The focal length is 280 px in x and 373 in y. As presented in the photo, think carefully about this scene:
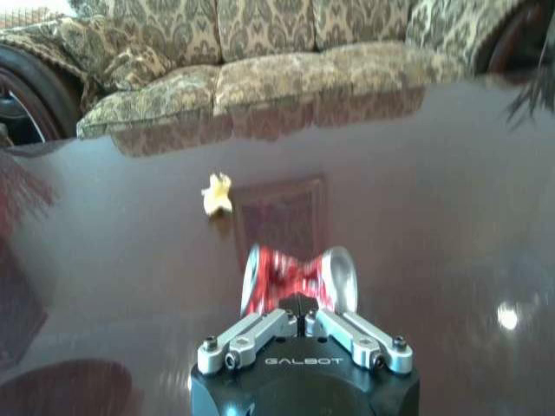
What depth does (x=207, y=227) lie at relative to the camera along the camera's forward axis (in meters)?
0.435

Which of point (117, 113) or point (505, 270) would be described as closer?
point (505, 270)

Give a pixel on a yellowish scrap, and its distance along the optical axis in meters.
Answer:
(217, 192), 0.439 meters

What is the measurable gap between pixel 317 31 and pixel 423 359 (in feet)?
5.268

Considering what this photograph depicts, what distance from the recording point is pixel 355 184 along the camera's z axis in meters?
0.485

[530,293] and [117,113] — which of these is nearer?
[530,293]

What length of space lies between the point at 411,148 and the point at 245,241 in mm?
371

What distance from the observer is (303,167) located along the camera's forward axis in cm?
53.9

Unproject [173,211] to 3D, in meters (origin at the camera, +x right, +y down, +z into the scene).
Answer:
(-0.180, 0.000, 0.471)

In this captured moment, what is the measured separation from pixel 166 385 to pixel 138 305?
0.103 meters

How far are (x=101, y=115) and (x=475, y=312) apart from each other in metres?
1.266

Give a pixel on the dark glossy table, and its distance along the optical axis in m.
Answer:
(434, 217), 0.406 m

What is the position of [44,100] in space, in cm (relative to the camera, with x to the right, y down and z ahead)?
(-90.3, -31.7, 106.4)

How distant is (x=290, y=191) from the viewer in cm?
48.3

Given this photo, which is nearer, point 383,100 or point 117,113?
point 383,100

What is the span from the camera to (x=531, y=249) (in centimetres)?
34.8

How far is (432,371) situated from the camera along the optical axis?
0.254 metres

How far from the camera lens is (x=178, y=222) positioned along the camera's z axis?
0.449m

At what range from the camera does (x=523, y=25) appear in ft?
3.752
